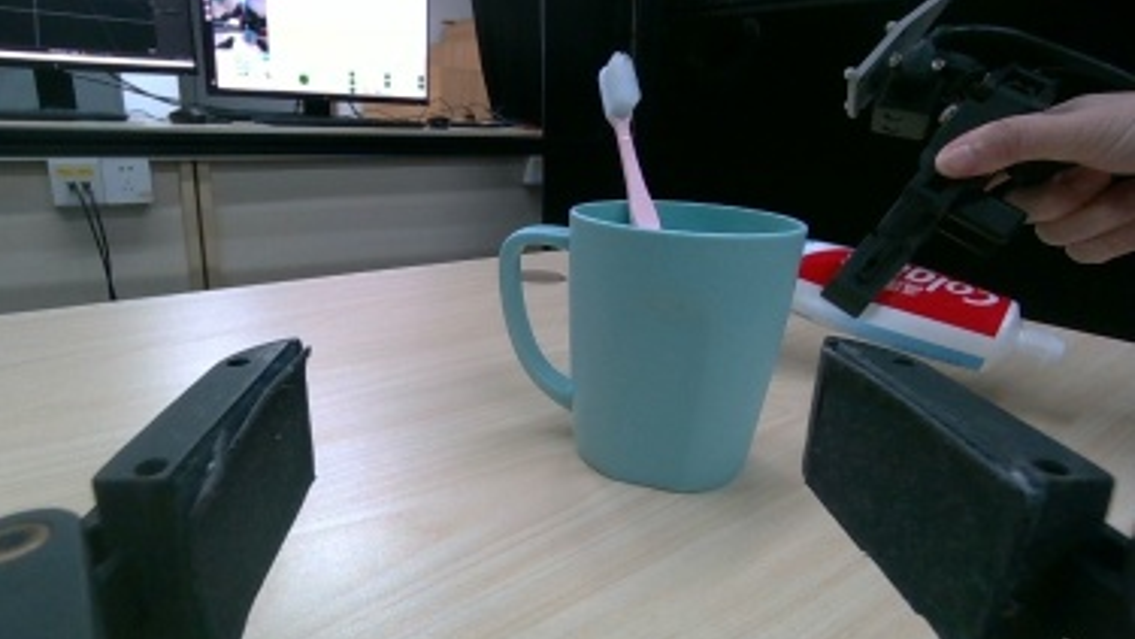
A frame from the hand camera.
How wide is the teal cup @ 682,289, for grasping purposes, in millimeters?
111 millimeters
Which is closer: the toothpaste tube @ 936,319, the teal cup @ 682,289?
the teal cup
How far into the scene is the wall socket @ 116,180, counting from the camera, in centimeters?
127.7 centimeters
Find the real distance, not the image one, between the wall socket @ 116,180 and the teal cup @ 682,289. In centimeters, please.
135.7 centimeters
